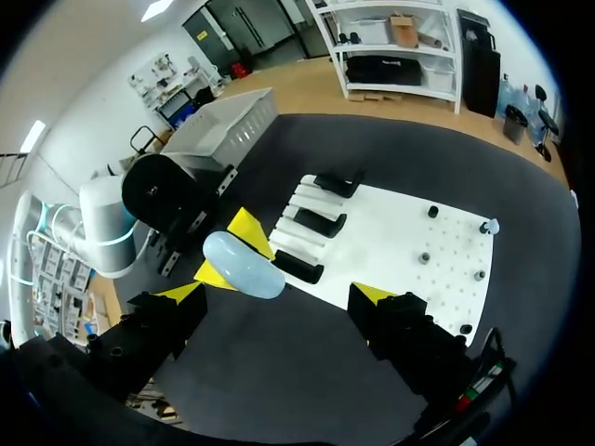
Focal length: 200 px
Between the spot at (410, 88) and the spot at (142, 140), the lens is nearest to the spot at (410, 88).
Relative to the camera, the spot at (157, 116) is deeper than the spot at (367, 207) by 279.3 centimeters.
Comparing the spot at (286, 251) with the spot at (382, 306), the nearer to the camera is the spot at (382, 306).
Along the camera's viewing axis, the spot at (441, 152) is 22.6 centimeters out.
The Euclidean distance from the spot at (142, 140) to the spot at (367, 207) measures 421.8 centimeters.
The real-world distance between the spot at (157, 116) and the spot at (410, 88) is approximately 424.5 centimeters.
